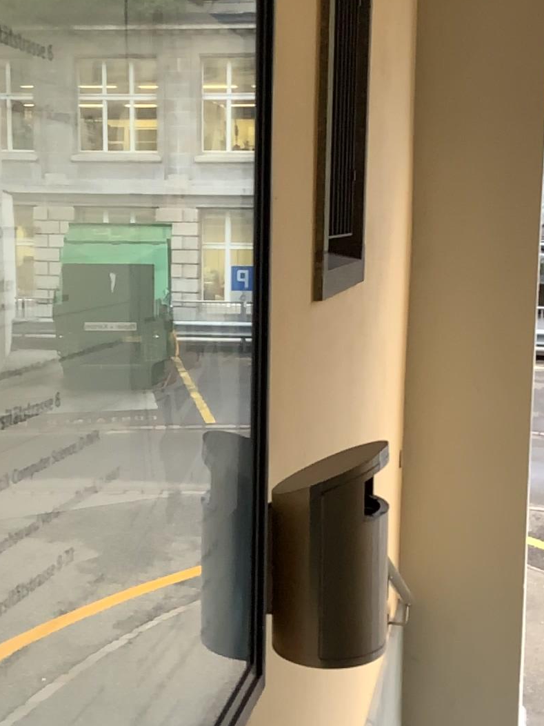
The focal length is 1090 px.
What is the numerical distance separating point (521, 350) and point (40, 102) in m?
3.42

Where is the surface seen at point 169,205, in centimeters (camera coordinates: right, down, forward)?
(-10, -16, 109)

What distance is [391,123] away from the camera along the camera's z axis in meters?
2.79

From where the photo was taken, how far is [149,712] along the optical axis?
3.56ft

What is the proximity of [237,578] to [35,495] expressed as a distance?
77 centimetres

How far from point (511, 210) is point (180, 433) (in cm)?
300

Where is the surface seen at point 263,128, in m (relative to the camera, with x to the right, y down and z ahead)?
(-0.01, -0.36, 1.66)

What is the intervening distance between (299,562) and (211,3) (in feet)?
2.76

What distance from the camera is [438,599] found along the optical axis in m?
4.13

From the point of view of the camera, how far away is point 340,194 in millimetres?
2467

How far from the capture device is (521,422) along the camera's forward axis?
160 inches

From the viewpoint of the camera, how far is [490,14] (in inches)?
152

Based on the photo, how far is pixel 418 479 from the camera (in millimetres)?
4105

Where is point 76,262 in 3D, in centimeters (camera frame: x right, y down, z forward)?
(-15, -8, 86)

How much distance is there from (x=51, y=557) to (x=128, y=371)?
22cm

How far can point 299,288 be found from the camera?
1951 mm

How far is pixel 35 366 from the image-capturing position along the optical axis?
31.2 inches
